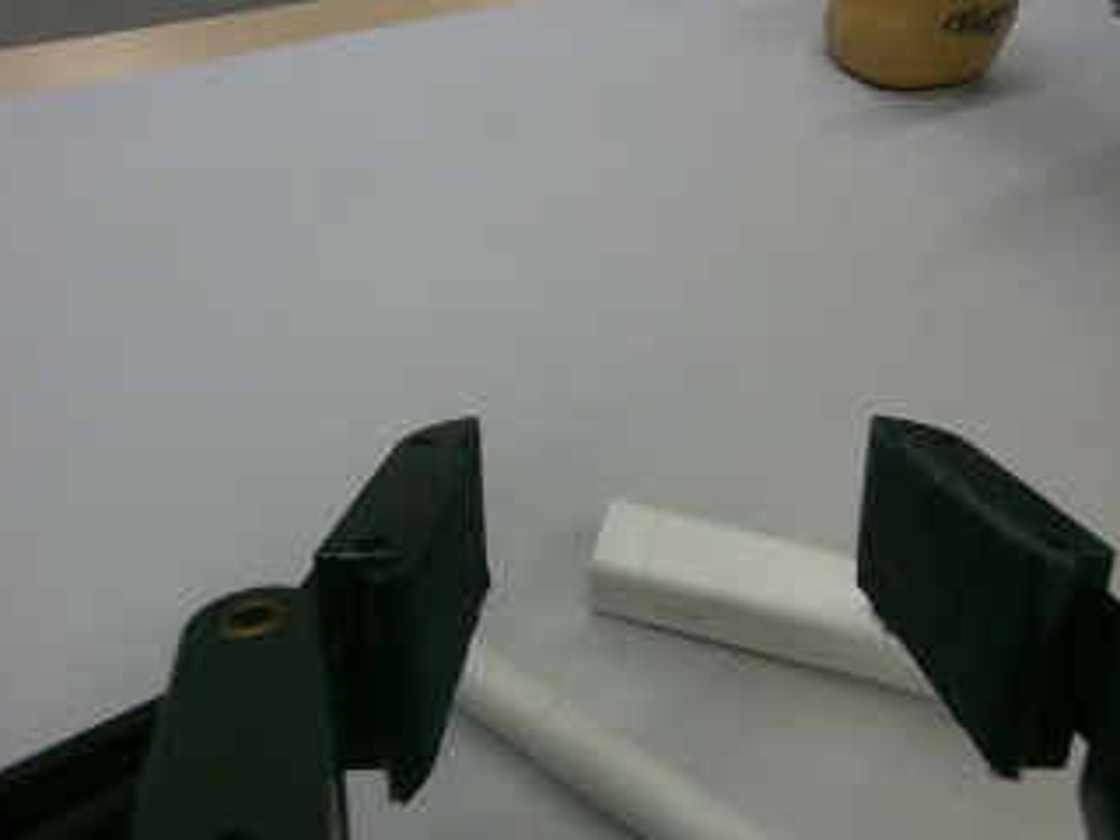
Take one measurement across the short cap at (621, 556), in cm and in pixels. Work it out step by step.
True size ≈ 2.5 cm
Edges: (610, 614), (632, 504)
Size in pixels = sqrt((632 - 610)^2 + (614 - 504)^2) = 112 px
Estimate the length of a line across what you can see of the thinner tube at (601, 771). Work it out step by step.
True size ≈ 1.3 cm
Edges: (585, 797), (625, 735)
Size in pixels = sqrt((625 - 585)^2 + (797 - 735)^2) = 74 px
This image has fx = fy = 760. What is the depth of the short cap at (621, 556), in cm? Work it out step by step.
Depth = focal length * true size / size in pixels = 760 * 2.5 / 112 = 17.0 cm
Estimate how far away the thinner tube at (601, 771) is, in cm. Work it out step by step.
Depth = focal length * true size / size in pixels = 760 * 1.3 / 74 = 13.4 cm
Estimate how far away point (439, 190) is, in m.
0.28
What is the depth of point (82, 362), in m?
0.21
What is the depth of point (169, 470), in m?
0.19
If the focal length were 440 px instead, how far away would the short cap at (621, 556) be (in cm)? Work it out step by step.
Depth = focal length * true size / size in pixels = 440 * 2.5 / 112 = 9.8 cm
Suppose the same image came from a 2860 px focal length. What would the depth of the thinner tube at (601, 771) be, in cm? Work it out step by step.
Depth = focal length * true size / size in pixels = 2860 * 1.3 / 74 = 50.2 cm
